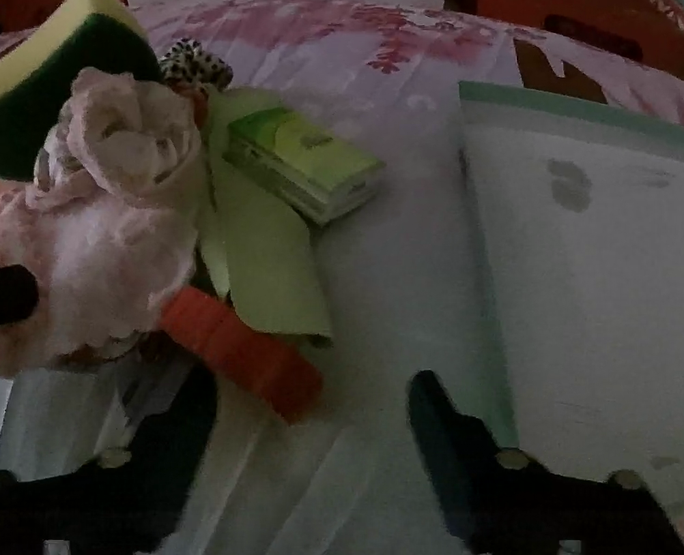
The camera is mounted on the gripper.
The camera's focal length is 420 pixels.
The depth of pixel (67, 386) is 6 in.
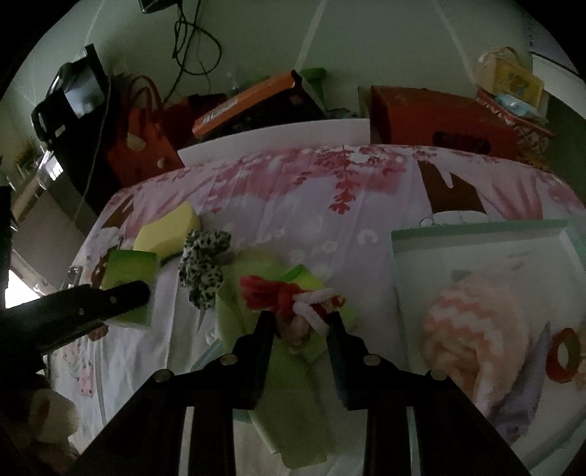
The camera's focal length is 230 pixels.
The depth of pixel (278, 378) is 5 in.
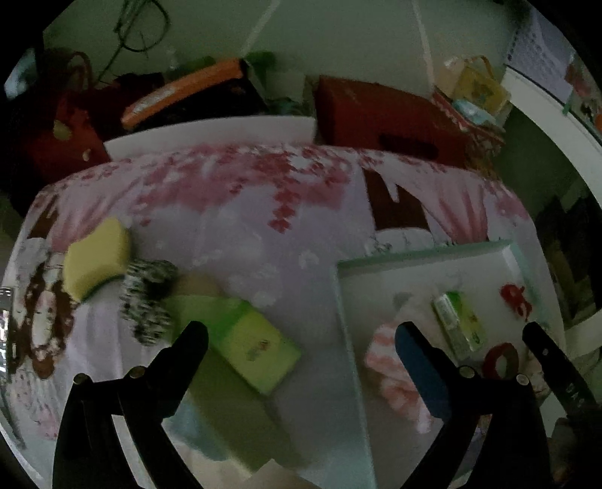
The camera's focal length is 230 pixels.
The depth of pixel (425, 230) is 10 in.
